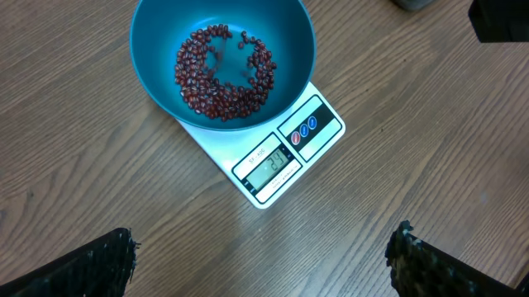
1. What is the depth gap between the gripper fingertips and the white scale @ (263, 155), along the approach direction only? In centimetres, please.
20.7 cm
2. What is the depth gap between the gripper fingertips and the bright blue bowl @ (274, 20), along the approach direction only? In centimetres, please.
25.6 cm
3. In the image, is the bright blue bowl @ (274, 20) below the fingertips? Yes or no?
no
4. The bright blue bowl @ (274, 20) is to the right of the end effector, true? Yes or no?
yes
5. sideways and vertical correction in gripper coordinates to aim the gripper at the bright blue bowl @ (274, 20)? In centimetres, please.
right 1.0 cm and up 7.0 cm
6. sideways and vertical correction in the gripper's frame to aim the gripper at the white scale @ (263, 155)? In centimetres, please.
left 0.2 cm and down 7.3 cm
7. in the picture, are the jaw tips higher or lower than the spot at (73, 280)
higher
